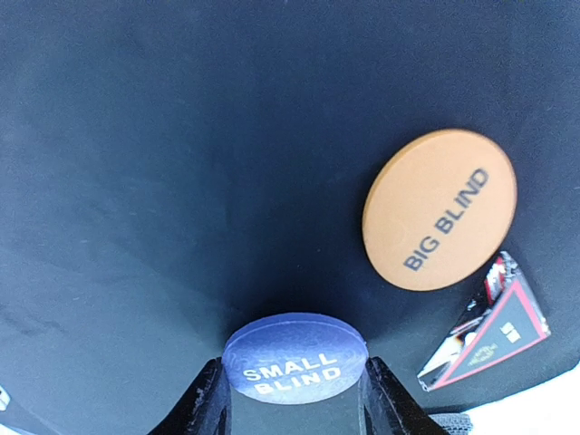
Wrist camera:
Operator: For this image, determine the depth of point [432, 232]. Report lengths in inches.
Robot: About 3 in.
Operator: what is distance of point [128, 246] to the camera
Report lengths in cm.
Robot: It's roughly 8 cm from the lens.
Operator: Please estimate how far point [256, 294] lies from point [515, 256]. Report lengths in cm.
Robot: It's about 9 cm.
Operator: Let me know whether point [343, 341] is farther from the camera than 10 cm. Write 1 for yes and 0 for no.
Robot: 0
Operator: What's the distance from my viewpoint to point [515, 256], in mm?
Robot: Estimated at 90 mm.
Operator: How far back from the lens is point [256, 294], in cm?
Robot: I'd estimate 9 cm.
